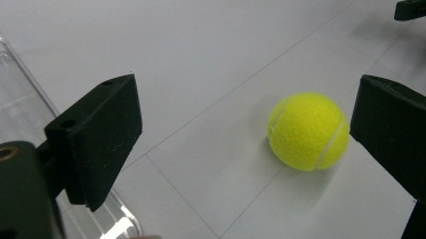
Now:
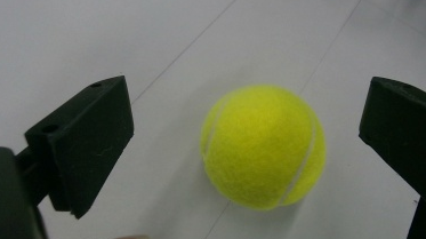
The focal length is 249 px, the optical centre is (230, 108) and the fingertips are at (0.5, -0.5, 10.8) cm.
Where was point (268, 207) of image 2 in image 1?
[309, 169]
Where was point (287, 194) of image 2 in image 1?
[321, 160]
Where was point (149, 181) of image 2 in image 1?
[221, 154]
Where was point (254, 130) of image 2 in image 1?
[302, 117]
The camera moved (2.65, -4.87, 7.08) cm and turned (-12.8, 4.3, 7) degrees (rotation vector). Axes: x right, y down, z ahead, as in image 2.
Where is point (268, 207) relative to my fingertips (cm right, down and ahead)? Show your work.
Same point in image 1: (309, 169)
Lens distortion: small
With the camera's turn undone = (309, 169) rotated by (12.8, -4.3, -7) degrees = (290, 103)
Shift in y = 103 - 207 = -104 px
Pixels from centre = 103 - 108 = -5 px
Depth = (focal length · move down - pixels from centre · move ahead) / shift = (249 · (-4.87) - (-5) · 7.08) / (-104) = (-1212.63 - (-35.4)) / (-104) = -1177.23 / (-104) = 11.3 cm
Right of the camera = (x - centre x) · depth / focal length = (268 - 230) · 11.3 / 249 = 1.7 cm
Down from the camera = (y - centre y) · depth / focal length = (207 - 108) · 11.3 / 249 = 4.5 cm
From the fingertips = (right, down, depth) - fingertips = (1.7, 4.5, 11.3) - (0.5, -0.5, 10.8) = (1.2, 5.0, 0.5) cm
Is that point where the fingertips would close? no
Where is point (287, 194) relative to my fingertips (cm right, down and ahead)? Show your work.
Same point in image 1: (321, 160)
Lens distortion: small
With the camera's turn undone = (321, 160) rotated by (12.8, -4.3, -7) degrees = (301, 93)
Shift in y = 93 - 194 = -101 px
Pixels from centre = 93 - 108 = -15 px
Depth = (focal length · move down - pixels from centre · move ahead) / shift = (249 · (-4.87) - (-15) · 7.08) / (-101) = (-1212.63 - (-106.2)) / (-101) = -1106.43 / (-101) = 11.0 cm
Right of the camera = (x - centre x) · depth / focal length = (287 - 230) · 11.0 / 249 = 2.5 cm
Down from the camera = (y - centre y) · depth / focal length = (194 - 108) · 11.0 / 249 = 3.8 cm
From the fingertips = (right, down, depth) - fingertips = (2.5, 3.8, 11.0) - (0.5, -0.5, 10.8) = (2.0, 4.3, 0.2) cm
Is that point where the fingertips would close? no
